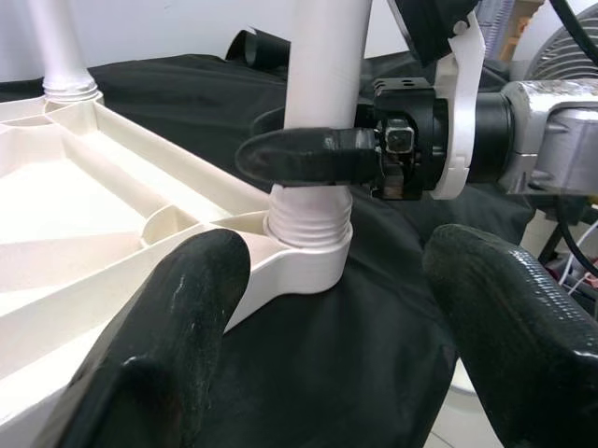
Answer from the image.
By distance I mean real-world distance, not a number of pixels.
Distance, point 392,156 to point 314,189? 4.6 cm
How far does point 99,171 lie from the point of view of this shot? 30.0 cm
I'd like the distance from the camera to point 459,144. 17.7 cm
Measure point 179,334 to point 569,128, straight line. 19.1 cm
From where the camera sits, does point 569,128 lie nearer than point 179,334? True or false? false
Give me the direct distance from point 292,128 to point 459,144. 7.9 cm
